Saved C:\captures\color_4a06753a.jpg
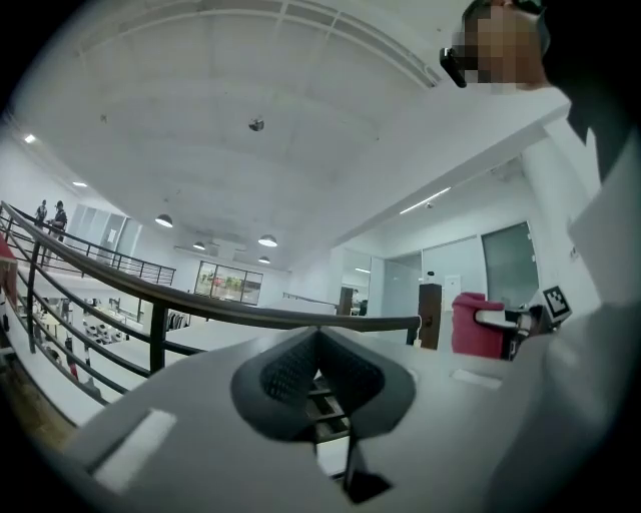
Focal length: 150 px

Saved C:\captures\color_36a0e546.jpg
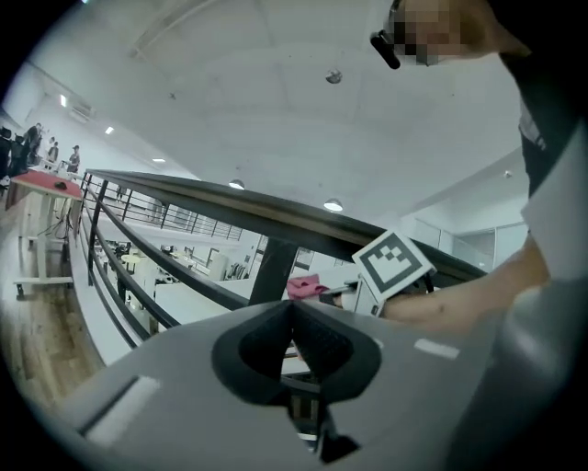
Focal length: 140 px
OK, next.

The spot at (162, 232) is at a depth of 3.01 metres.
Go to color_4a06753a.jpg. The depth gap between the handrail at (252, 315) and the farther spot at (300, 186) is 2.89 metres.
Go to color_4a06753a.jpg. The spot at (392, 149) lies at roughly 1.58 metres from the camera.
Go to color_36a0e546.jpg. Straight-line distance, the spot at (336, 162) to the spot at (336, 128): 1.06 metres.
